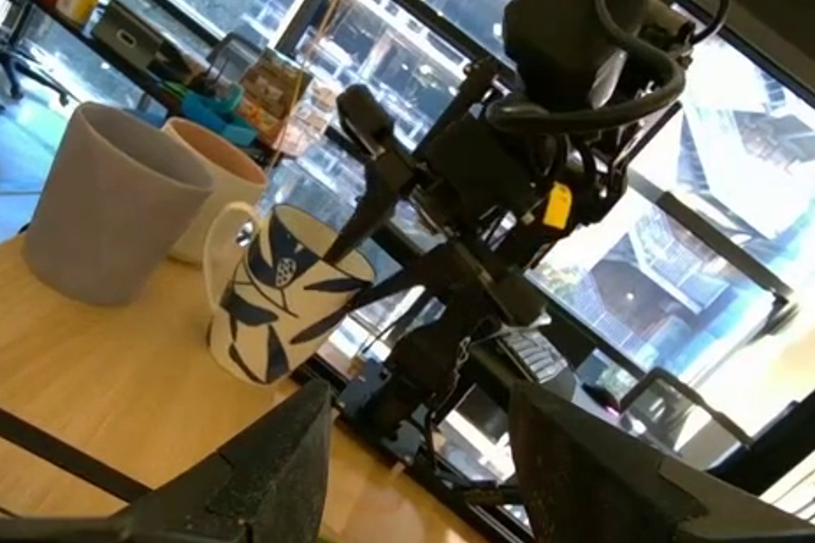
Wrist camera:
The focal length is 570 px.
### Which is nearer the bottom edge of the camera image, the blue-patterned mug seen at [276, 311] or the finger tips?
the finger tips

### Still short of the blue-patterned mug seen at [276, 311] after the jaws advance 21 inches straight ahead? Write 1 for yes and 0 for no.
0

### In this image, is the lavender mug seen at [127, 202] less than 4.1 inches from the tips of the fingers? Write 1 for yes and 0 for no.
0

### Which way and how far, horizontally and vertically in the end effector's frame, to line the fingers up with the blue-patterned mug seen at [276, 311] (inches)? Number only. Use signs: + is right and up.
(-2.7, -2.9)

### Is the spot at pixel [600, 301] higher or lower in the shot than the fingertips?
higher

